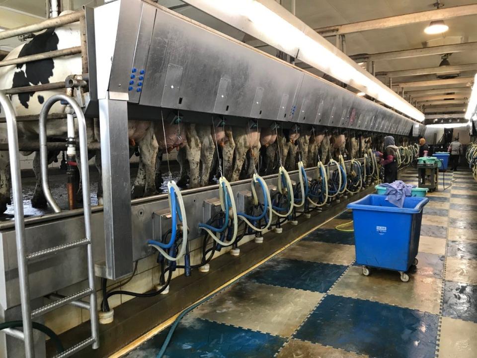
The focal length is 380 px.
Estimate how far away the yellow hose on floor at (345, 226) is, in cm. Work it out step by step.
Endpoints: (335, 227), (353, 226)
True span ≈ 29.7 cm
Span in pixels = √((353 − 335)² + (227 − 226)²) = 18 px
Depth = focal length × true span / span in pixels = 380 × 29.7 / 18 = 627.0 cm
